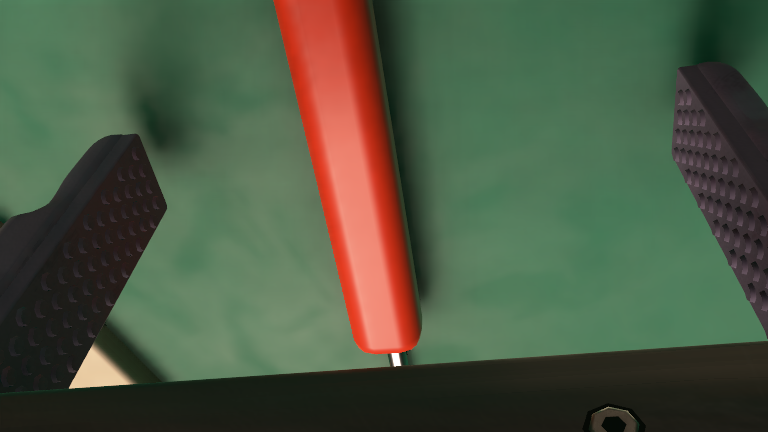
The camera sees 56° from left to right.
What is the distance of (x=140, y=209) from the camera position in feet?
0.493

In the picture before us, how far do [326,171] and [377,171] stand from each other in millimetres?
11

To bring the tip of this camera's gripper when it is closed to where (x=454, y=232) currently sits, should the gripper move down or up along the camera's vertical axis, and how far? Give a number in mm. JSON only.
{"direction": "down", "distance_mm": 20}

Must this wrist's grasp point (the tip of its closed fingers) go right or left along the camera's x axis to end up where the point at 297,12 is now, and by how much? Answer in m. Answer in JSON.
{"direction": "left", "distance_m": 0.019}

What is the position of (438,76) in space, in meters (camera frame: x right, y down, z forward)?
(0.012, -0.030, 0.153)

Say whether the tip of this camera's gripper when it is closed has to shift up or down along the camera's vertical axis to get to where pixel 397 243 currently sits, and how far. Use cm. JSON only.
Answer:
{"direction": "down", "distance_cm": 2.2}

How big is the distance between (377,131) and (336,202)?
0.062 ft

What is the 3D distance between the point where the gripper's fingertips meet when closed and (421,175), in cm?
1.8

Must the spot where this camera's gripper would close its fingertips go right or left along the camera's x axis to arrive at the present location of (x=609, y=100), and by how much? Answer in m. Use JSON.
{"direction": "right", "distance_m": 0.045}

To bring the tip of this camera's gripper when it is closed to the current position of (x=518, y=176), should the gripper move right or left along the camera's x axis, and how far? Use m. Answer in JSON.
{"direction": "right", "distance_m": 0.028}

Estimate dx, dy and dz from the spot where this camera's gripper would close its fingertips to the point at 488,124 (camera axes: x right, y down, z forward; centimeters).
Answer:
(2.0, -0.5, 0.7)

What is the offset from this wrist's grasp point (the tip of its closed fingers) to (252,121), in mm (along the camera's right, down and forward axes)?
(-33, -6, 10)

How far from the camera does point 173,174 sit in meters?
0.172

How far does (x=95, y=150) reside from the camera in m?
0.148

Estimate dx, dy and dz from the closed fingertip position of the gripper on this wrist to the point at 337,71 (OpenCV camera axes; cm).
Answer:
(-1.2, -1.2, -1.5)

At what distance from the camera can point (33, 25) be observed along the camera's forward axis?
0.500 ft

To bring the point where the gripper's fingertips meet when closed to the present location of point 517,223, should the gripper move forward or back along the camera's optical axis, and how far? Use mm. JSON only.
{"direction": "forward", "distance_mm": 22}

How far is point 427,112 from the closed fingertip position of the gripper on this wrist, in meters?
0.011

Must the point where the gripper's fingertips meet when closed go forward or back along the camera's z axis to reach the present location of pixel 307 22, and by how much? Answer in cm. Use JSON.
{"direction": "back", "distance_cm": 2.0}

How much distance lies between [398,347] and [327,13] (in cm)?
8.6
